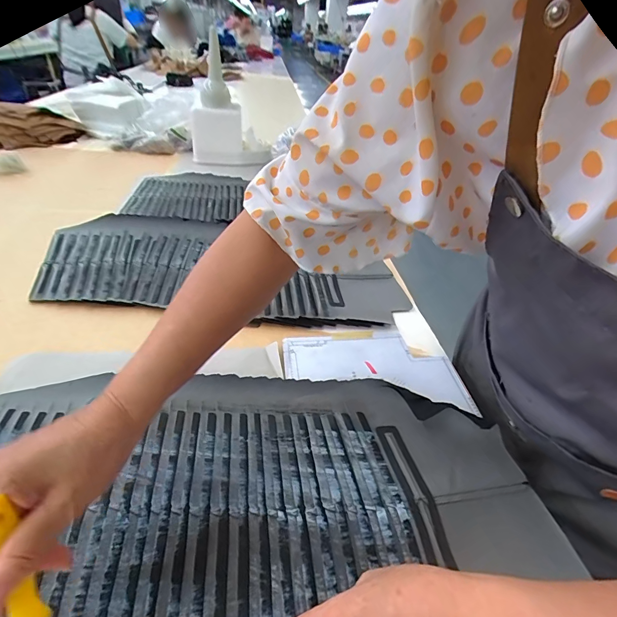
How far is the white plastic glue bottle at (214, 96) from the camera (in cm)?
112.0
